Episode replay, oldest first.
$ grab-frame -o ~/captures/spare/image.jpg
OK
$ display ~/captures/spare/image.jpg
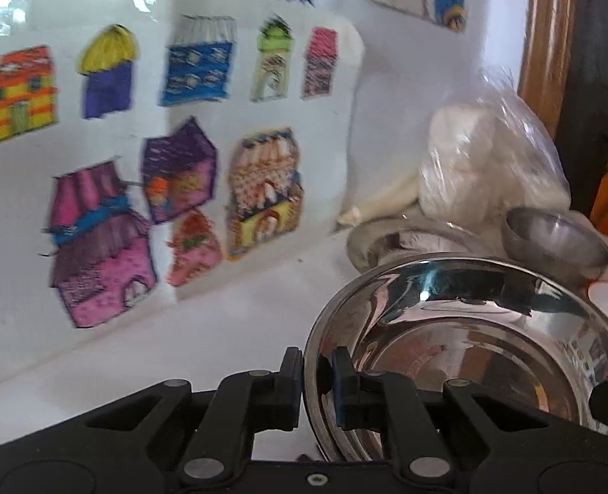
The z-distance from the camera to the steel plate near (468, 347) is 18.3 centimeters.
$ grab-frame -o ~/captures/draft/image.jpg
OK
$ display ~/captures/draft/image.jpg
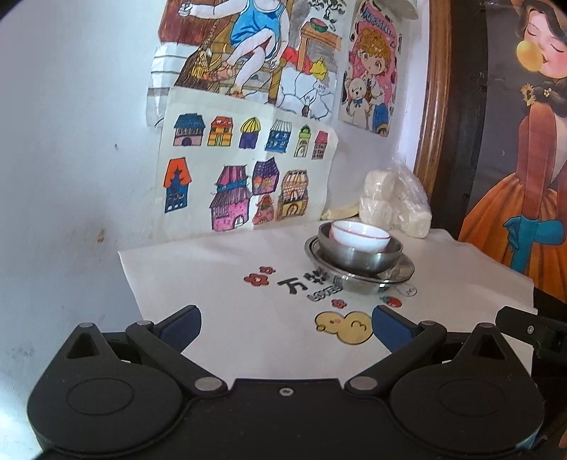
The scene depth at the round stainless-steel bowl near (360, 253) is 32.5 centimeters.
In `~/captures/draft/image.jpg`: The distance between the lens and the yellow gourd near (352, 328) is 26.8 centimeters.
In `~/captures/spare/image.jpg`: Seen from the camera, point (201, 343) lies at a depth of 24.9 centimeters.
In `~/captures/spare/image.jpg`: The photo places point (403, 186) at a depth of 44.0 centimeters.
